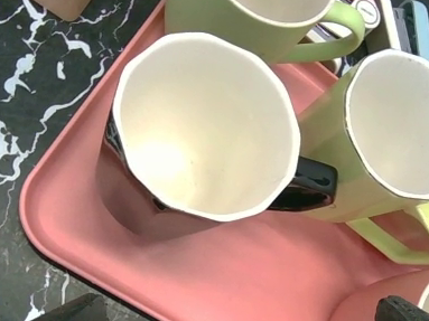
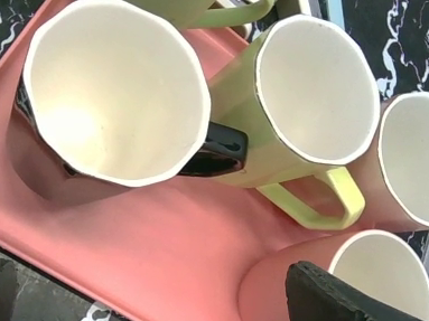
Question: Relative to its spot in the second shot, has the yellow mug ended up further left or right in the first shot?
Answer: right

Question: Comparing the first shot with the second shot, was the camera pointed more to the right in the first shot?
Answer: no

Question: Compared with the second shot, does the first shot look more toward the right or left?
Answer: left

